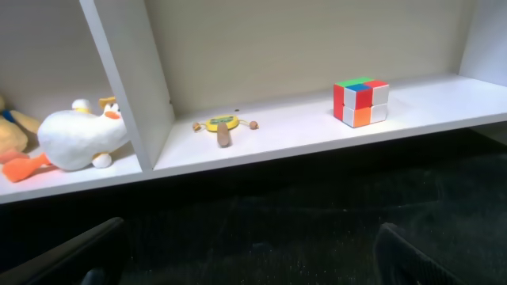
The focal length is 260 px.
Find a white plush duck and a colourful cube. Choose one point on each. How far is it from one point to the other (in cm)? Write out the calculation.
White plush duck: at (78, 136), depth ≈ 31.2 cm
Colourful cube: at (360, 100), depth ≈ 32.4 cm
Offset in the image plane ≈ 35.0 cm
Depth offset = 32.4 − 31.2 = 1.2 cm
Distance = √(offset in the image plane² + depth offset²) = √(35.0² + 1.2²) = 35.0 cm
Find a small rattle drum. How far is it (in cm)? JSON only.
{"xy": [222, 126], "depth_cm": 36.7}
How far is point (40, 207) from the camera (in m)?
0.422
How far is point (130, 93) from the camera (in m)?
0.287
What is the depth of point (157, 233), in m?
0.337
